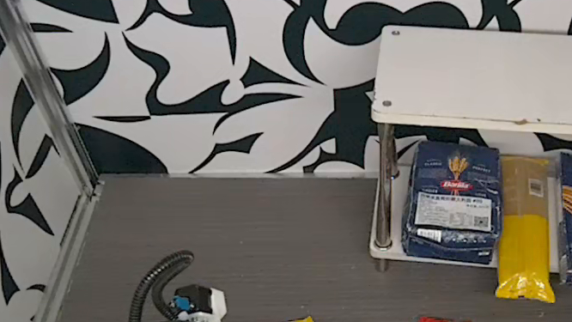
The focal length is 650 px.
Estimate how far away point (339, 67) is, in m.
1.08
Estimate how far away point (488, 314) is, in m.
1.04
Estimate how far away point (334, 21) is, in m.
1.04
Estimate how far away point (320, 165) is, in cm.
125.2
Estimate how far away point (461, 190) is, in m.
1.03
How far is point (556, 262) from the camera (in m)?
1.03
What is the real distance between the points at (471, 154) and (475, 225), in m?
0.15
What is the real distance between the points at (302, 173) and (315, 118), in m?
0.14
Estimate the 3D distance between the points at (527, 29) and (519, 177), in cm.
24.1
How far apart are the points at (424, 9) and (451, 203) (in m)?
0.30
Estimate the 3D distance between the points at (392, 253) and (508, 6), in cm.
42.8
